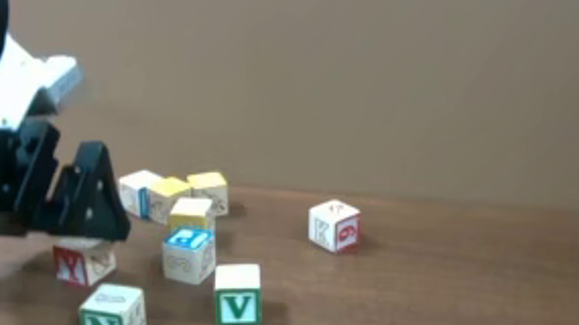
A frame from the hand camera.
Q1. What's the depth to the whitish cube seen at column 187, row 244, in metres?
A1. 0.483 metres

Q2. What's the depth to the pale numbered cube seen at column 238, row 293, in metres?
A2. 0.433 metres

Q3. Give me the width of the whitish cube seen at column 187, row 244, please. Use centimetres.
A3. 3.7 centimetres

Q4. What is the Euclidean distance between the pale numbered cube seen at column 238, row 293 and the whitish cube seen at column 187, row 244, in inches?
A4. 2.8 inches

